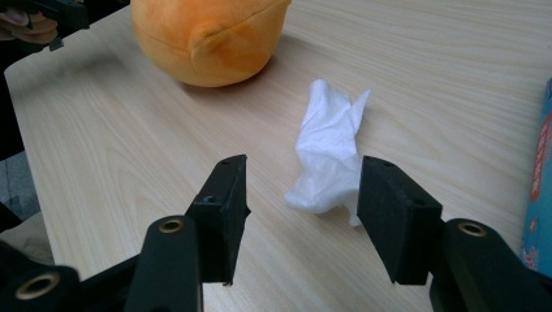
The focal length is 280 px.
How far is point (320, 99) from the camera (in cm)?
20.8
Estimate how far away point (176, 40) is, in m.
0.22
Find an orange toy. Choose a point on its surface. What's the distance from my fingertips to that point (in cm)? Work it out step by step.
Where the fingertips would meet: at (298, 172), depth ≈ 11.2 cm
Orange toy: at (207, 39), depth ≈ 21.5 cm
Forward = object depth − fingertip depth = 21.5 − 11.2 = 10.3 cm
Right of the fingertips ≈ -6.1 cm
Down from the fingertips ≈ -9.5 cm
Straight-line distance = √(forward² + right² + down²) = √(10.3² + (-6.1)² + (-9.5)²) = 15.3 cm
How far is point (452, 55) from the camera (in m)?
0.24
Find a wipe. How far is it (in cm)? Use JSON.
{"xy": [324, 190], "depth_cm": 15.8}
